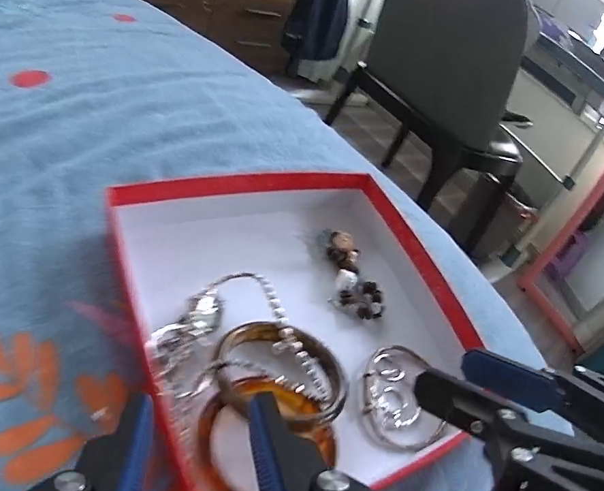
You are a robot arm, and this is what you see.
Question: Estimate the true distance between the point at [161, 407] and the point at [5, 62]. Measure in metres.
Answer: 0.456 metres

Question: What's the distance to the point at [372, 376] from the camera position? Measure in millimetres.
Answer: 248 millimetres

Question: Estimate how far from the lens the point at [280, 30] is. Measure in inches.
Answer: 67.9 inches

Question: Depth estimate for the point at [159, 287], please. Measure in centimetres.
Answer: 23.4 centimetres

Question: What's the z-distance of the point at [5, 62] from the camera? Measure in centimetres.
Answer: 37.0 centimetres

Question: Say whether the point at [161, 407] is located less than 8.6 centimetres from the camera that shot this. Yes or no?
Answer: no

